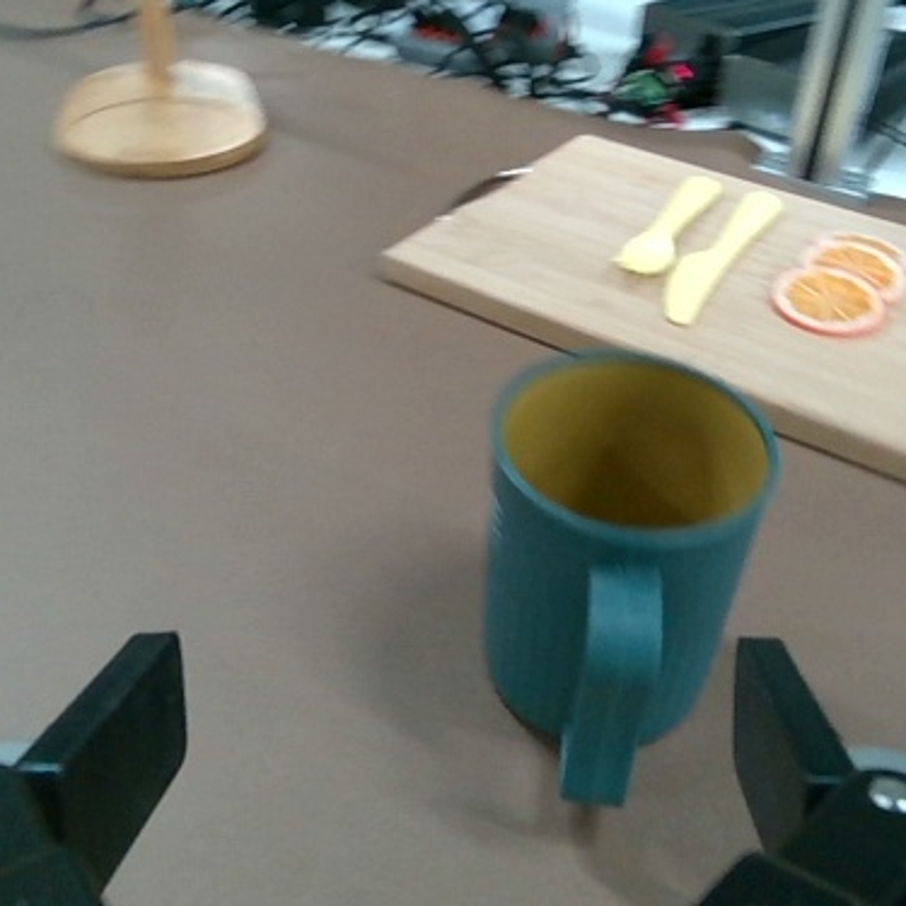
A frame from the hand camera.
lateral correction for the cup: Right.
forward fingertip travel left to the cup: 2.7 inches.
